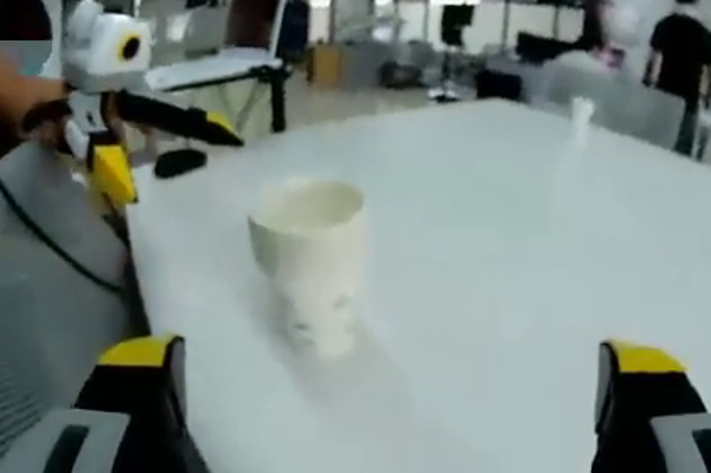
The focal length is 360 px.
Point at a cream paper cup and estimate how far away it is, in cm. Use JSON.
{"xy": [309, 258], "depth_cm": 18.6}
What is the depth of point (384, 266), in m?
0.335
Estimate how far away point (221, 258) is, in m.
0.327
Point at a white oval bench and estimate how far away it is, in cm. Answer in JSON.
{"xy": [538, 283], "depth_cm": 31.4}
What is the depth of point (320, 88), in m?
5.591
